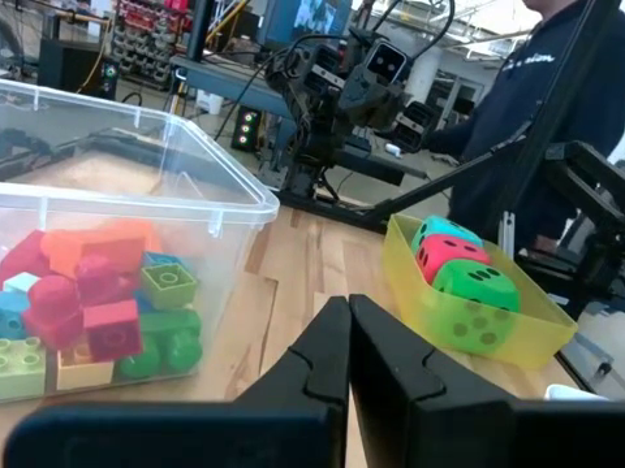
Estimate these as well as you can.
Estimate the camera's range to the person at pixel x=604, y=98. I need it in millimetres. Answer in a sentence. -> In this image, the depth of the person at pixel x=604, y=98 is roughly 773 mm.
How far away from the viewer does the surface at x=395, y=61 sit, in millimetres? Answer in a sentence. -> The surface at x=395, y=61 sits 561 mm from the camera.
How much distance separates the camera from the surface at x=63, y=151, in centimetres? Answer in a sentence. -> From the viewpoint of this photo, the surface at x=63, y=151 is 38.6 cm away.
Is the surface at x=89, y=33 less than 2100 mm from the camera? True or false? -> False
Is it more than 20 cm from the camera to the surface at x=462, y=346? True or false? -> True
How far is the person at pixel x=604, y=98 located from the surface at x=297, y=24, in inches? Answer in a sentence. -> The distance from the person at pixel x=604, y=98 to the surface at x=297, y=24 is 29.0 in.
